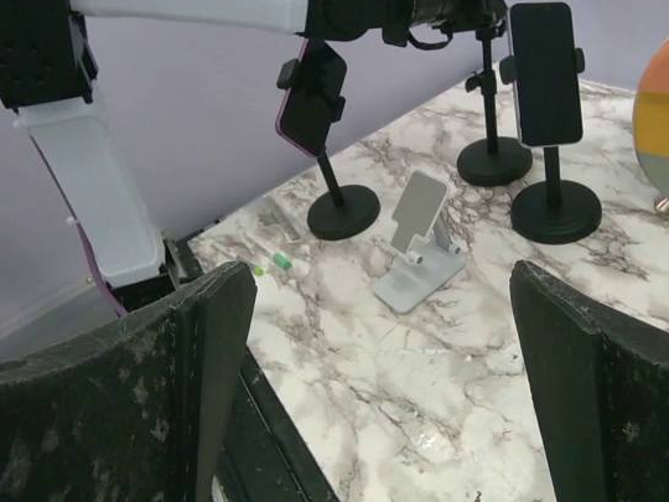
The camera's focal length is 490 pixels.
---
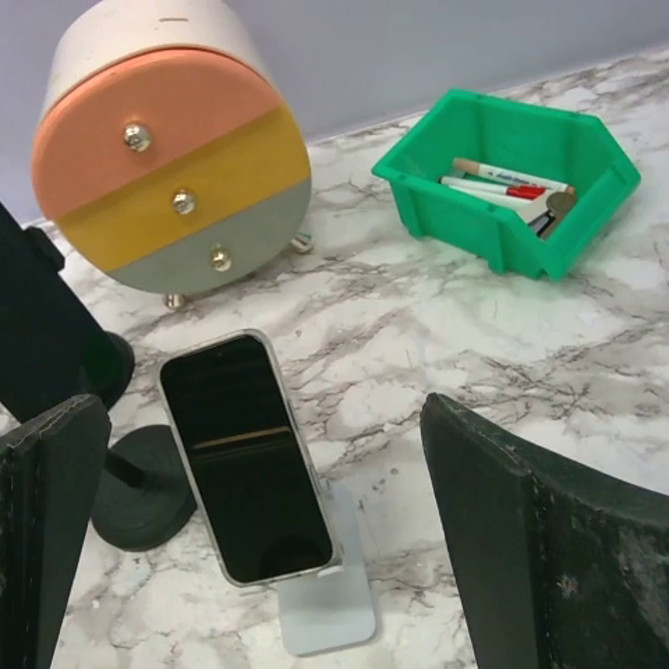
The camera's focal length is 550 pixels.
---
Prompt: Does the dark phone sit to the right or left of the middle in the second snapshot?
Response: Left

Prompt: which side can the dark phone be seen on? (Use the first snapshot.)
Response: Right

